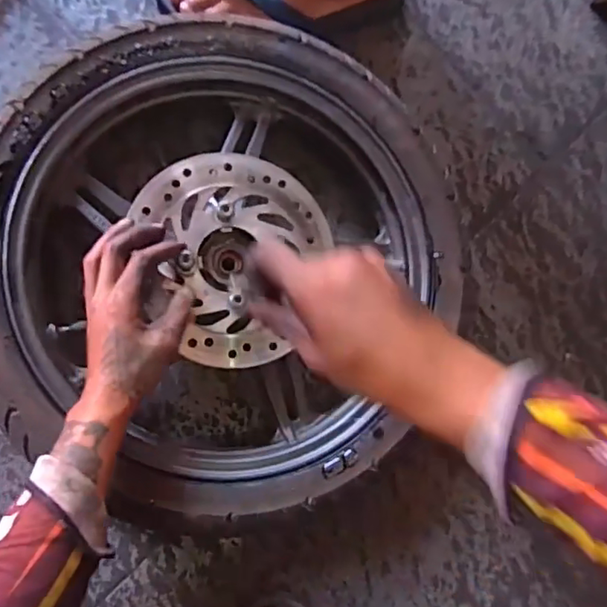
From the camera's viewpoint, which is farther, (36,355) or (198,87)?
(198,87)

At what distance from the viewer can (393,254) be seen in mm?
582

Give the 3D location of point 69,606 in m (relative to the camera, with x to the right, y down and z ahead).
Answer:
(-0.154, 0.199, 0.345)

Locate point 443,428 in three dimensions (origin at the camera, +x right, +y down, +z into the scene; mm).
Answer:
(72, 66, 303)

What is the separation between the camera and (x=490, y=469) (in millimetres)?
292

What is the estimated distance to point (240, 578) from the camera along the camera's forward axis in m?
0.53

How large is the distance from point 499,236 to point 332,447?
31.3 cm

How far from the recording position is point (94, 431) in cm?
40.1

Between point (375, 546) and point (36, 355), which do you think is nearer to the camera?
point (36, 355)

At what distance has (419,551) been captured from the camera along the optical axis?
1.910ft

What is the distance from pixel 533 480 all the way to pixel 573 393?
0.207 ft

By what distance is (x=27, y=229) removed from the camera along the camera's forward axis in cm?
48.8

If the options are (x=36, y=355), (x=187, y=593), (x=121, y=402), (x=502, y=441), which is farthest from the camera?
(x=187, y=593)

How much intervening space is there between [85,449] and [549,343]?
19.61 inches

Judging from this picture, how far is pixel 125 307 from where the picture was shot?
43.2 centimetres

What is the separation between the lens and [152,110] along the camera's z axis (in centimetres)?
59.1

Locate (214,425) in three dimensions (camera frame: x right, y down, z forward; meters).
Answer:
(-0.089, 0.122, 0.554)

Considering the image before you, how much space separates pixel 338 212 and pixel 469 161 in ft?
0.54

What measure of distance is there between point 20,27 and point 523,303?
0.59 meters

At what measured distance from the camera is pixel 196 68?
1.821 feet

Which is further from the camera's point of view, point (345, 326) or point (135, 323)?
point (135, 323)

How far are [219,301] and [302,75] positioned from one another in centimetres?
22.8

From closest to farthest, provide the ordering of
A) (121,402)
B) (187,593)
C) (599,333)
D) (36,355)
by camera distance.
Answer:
1. (121,402)
2. (36,355)
3. (187,593)
4. (599,333)
